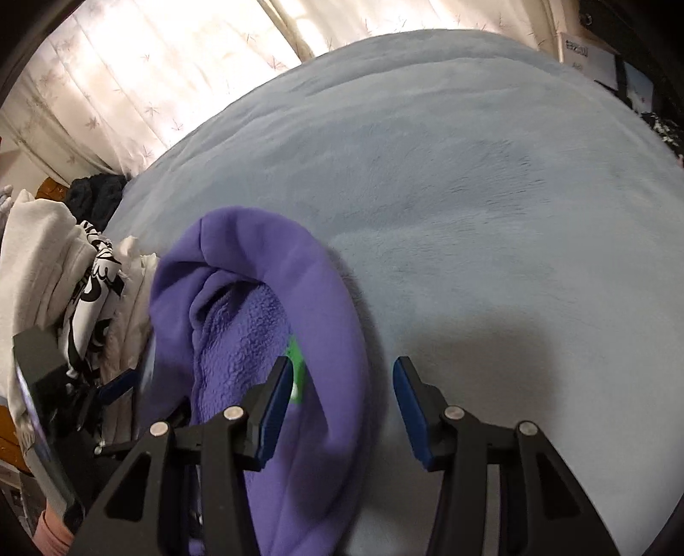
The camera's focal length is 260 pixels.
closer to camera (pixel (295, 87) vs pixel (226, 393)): Pixel (226, 393)
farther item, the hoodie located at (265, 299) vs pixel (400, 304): The hoodie located at (265, 299)
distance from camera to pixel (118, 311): 8.2 in
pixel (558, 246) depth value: 4.8 in
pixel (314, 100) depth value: 13.3 in
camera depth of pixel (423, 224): 6.7 in
